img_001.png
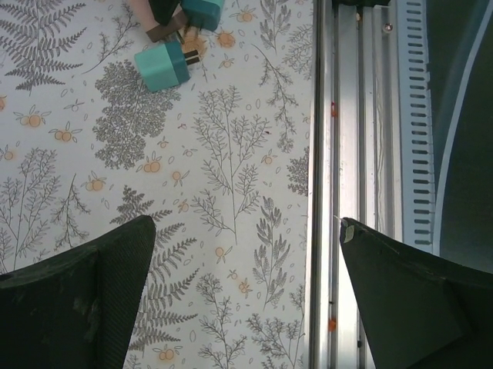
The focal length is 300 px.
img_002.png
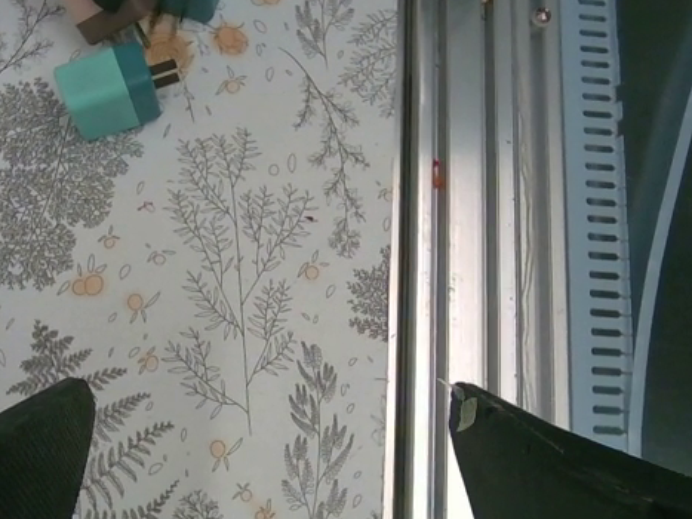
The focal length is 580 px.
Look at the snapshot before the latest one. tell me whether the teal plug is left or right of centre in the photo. left
